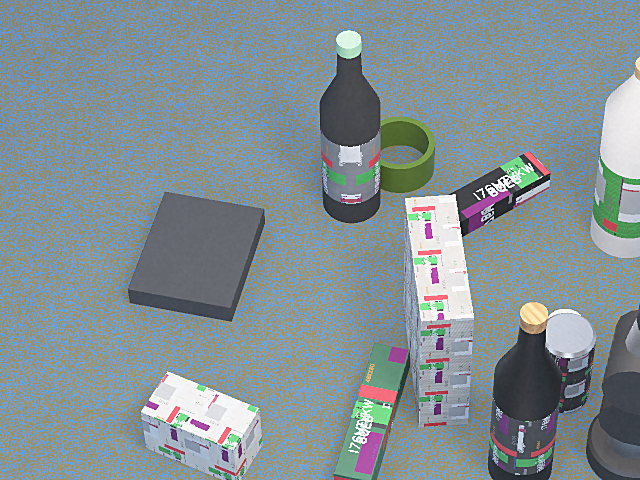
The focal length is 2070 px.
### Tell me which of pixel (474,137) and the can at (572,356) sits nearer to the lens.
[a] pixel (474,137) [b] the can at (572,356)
b

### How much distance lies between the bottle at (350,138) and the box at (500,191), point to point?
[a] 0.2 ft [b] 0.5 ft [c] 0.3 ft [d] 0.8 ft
d

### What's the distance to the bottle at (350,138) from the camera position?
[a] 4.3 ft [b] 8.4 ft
b

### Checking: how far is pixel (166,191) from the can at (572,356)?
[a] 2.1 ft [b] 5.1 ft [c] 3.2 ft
a

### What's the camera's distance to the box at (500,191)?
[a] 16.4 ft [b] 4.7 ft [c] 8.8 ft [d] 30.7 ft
c

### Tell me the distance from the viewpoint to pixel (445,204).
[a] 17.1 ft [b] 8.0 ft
b

